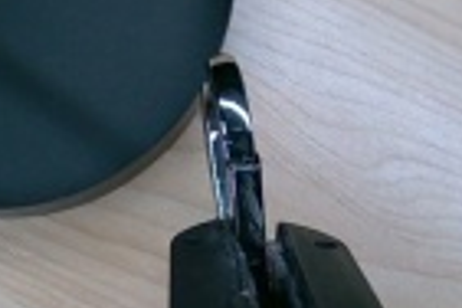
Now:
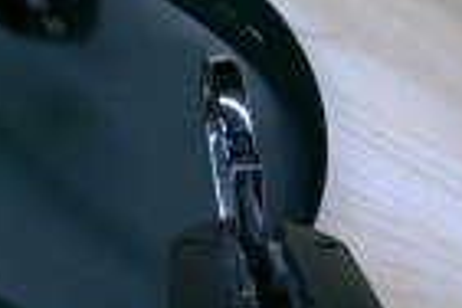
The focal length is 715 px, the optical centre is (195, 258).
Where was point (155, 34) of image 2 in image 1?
out of view
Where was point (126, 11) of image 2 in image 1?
out of view
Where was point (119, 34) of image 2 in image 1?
out of view
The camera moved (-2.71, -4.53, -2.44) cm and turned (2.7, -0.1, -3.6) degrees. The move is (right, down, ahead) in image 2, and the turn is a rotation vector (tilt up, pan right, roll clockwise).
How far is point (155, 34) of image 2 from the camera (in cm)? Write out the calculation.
Match in image 1: out of view, so can't triangulate
Depth ≈ 27.9 cm
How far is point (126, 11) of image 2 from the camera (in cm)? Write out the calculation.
Match in image 1: out of view, so can't triangulate
Depth ≈ 27.9 cm
